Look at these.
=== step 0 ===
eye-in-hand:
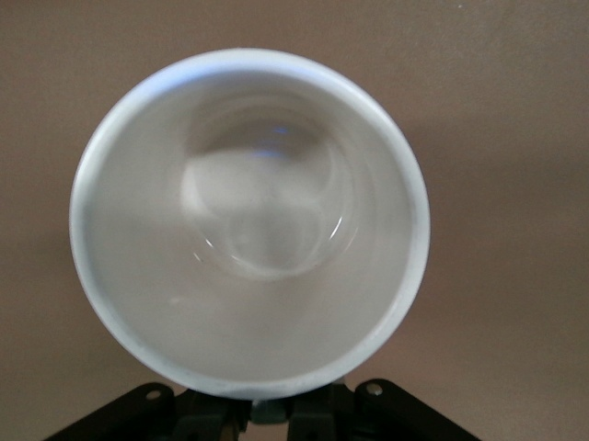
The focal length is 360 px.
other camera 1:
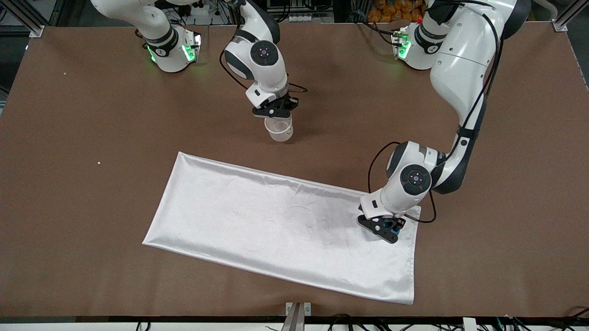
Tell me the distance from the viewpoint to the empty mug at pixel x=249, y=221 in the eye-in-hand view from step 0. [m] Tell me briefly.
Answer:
0.173 metres.
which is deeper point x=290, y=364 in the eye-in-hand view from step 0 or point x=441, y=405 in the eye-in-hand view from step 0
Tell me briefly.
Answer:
I think point x=441, y=405 in the eye-in-hand view from step 0.
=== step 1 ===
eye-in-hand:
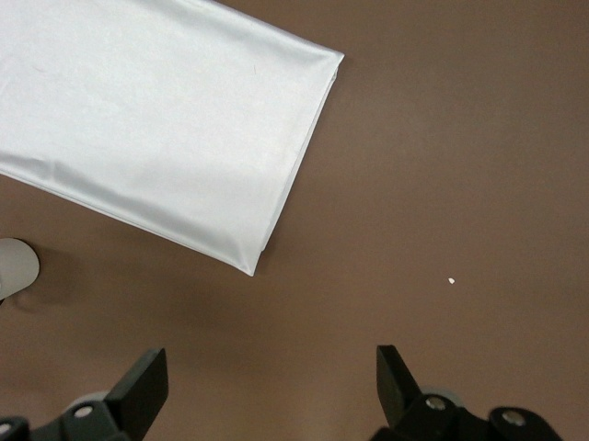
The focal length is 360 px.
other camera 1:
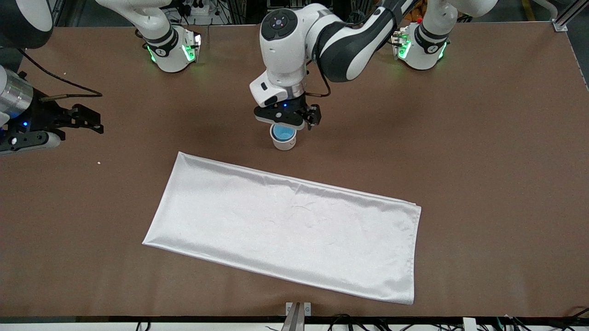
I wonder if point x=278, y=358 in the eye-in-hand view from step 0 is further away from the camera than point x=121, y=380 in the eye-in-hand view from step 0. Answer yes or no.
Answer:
no
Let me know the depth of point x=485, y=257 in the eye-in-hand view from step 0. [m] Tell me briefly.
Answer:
Around 0.227 metres.
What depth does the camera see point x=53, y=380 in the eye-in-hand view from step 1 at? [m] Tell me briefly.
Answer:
About 0.626 metres from the camera.
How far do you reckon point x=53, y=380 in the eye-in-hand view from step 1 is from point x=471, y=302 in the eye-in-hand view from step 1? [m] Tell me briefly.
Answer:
It comes to 0.733 metres.
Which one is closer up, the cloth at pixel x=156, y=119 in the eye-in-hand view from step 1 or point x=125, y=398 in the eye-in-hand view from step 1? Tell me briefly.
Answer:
Point x=125, y=398 in the eye-in-hand view from step 1 is nearer.
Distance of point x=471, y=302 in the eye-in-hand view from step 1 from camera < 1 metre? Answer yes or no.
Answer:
yes
